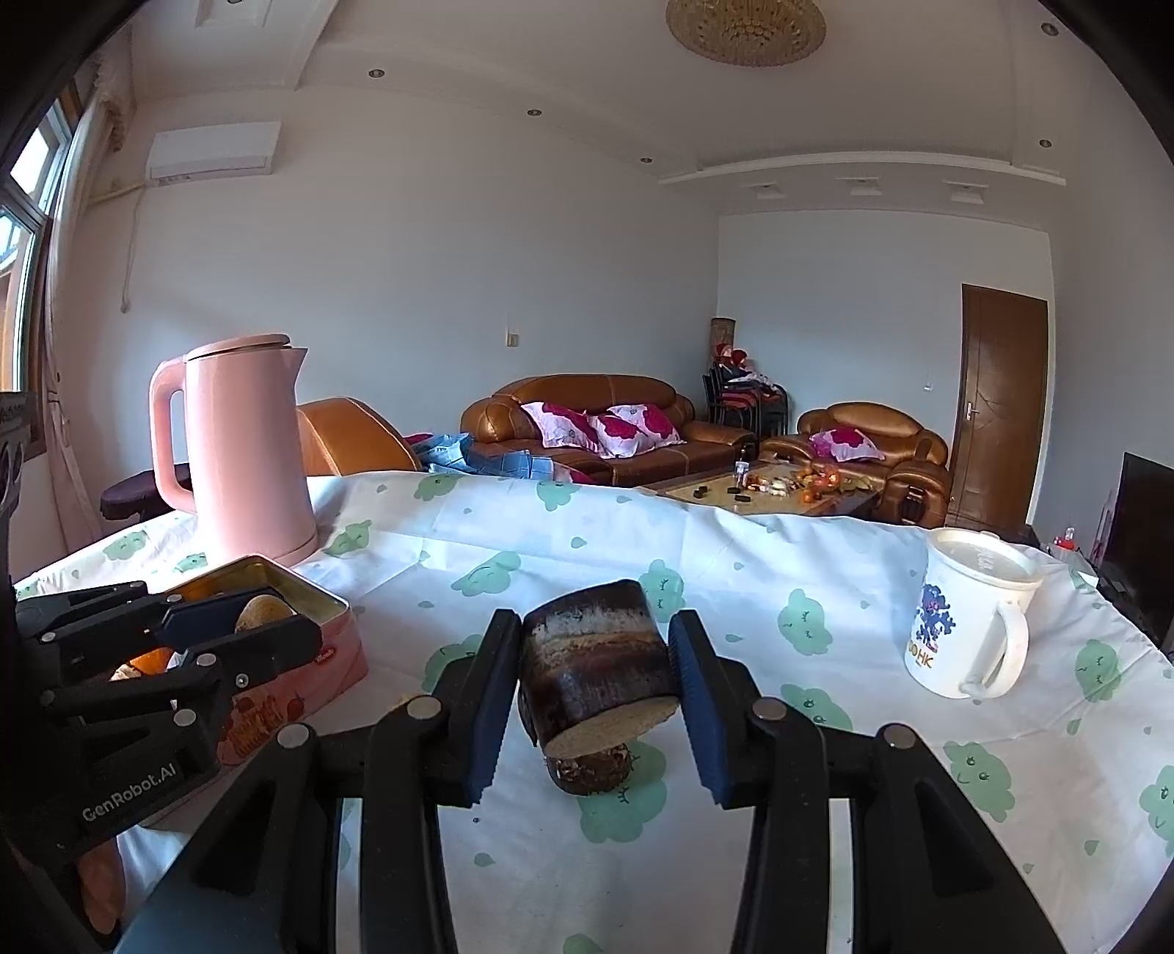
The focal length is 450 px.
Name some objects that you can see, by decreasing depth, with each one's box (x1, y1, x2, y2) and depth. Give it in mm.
- pink floral pillow: [608, 404, 686, 448]; 3118 mm
- pink floral pillow: [810, 427, 884, 462]; 2971 mm
- pink floral pillow: [589, 412, 657, 458]; 2738 mm
- brown leather sofa: [461, 374, 754, 487]; 2553 mm
- pink floral pillow: [522, 402, 606, 456]; 2524 mm
- brown leather sofa: [760, 402, 952, 528]; 2512 mm
- coffee table: [646, 461, 880, 518]; 1848 mm
- brown leather armchair: [298, 397, 423, 476]; 1259 mm
- pink electric kettle: [150, 334, 317, 565]; 337 mm
- brown round object: [545, 745, 632, 795]; 177 mm
- brown round object: [235, 594, 295, 632]; 128 mm

